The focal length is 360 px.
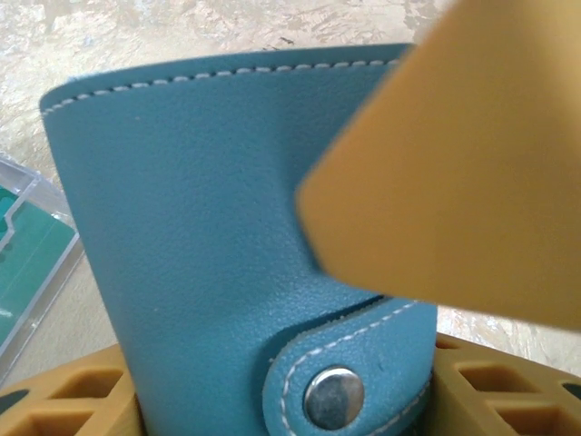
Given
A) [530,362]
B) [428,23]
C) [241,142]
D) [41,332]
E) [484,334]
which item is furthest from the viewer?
[428,23]

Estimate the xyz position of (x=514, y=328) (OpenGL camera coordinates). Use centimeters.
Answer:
(15.8, -7.8, -24.3)

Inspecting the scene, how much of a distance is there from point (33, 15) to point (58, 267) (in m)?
0.195

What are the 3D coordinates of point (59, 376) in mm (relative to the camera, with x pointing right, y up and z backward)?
(-45, -32, -69)

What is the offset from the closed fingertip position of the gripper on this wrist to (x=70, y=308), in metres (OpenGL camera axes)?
(-0.115, -0.015, -0.091)

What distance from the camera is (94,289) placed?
192mm

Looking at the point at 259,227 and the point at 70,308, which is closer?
the point at 259,227

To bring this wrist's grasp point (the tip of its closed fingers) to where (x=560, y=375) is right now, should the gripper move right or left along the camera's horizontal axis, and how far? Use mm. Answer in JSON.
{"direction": "right", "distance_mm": 50}

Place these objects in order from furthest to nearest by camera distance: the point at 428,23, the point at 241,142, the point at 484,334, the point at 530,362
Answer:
the point at 428,23, the point at 484,334, the point at 530,362, the point at 241,142

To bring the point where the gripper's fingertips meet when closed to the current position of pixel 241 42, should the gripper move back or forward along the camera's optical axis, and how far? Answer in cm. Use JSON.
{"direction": "forward", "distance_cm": 19.9}

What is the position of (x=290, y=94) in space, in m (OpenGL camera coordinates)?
(0.001, 0.016, -0.046)

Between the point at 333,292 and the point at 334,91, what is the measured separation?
0.094 feet

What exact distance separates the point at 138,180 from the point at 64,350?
176 mm

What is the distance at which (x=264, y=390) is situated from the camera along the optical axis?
0.050 meters

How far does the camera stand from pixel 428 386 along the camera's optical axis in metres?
0.065

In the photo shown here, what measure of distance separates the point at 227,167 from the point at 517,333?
0.272 meters

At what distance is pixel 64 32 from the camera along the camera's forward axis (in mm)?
255

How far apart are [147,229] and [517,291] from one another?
0.143 ft

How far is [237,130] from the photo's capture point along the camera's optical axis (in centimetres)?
4.6

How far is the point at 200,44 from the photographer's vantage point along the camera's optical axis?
11.04 inches

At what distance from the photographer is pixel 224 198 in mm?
48

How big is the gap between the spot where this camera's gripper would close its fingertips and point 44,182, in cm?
15.8

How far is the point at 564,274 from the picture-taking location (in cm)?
2.9

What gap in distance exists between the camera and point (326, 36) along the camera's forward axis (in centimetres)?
32.0

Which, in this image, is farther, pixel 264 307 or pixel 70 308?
pixel 70 308

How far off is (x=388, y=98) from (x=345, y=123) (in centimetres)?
1.3
